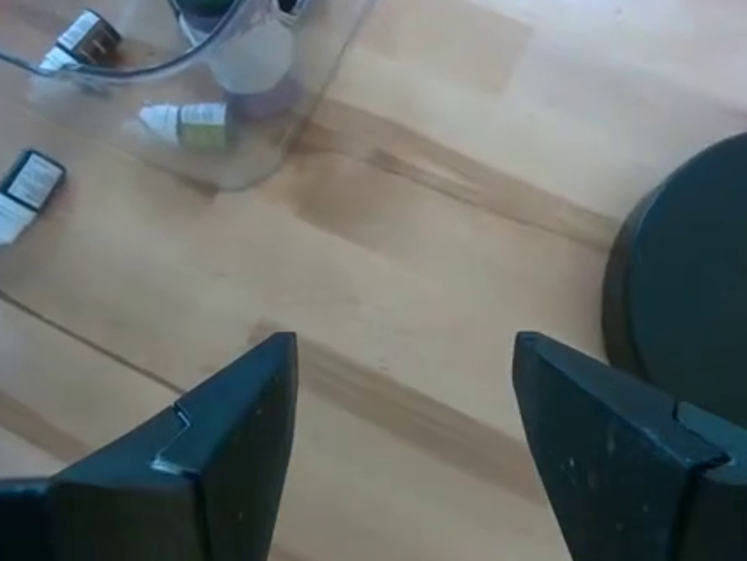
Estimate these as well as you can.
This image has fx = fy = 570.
1. The white cap located at 6,217 — how far ahead of the fingertips along the approach axis? I need it in cm.
13.4 centimeters
2. Which way to the white cap located at 6,217 from the tool tip, left or right?
left
